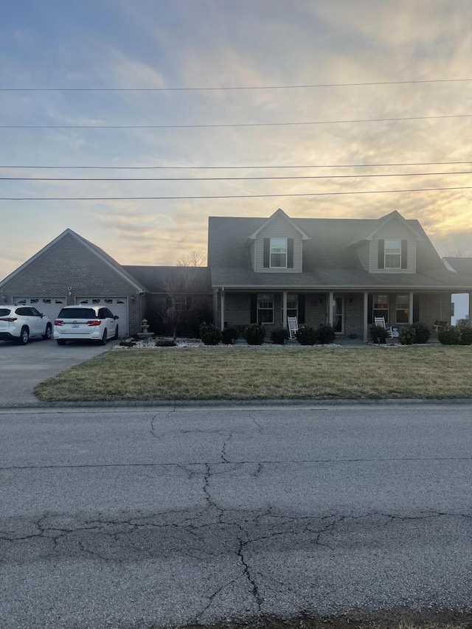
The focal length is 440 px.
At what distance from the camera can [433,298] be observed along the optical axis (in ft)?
77.8

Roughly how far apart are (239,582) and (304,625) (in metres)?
0.56

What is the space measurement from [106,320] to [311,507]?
17432mm

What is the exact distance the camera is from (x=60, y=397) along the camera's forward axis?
8961mm

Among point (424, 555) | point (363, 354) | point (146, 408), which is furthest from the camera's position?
point (363, 354)

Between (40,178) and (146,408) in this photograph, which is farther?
(40,178)

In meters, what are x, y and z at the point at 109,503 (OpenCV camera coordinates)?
(-1.21, 1.81, 4.22)

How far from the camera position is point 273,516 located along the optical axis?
12.9 ft

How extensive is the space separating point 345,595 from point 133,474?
287cm

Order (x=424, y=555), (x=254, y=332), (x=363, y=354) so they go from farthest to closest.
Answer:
(x=254, y=332) > (x=363, y=354) > (x=424, y=555)

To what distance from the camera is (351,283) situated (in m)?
21.3

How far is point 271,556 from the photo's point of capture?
10.8 ft

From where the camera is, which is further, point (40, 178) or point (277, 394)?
point (40, 178)

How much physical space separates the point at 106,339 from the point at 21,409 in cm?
1204

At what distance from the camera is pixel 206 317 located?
1001 inches

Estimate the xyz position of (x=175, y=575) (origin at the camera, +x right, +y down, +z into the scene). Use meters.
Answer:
(-0.42, 1.79, 3.04)

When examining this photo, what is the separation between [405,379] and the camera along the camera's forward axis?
1098 cm

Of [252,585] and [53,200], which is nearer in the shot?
[252,585]

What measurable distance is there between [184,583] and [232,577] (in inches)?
13.0

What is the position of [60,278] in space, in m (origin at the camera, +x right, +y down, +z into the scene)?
(-9.39, -1.93, 23.56)

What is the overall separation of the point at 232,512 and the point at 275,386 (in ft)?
20.2

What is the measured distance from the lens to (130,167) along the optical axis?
20.7 meters

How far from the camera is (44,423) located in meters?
7.42
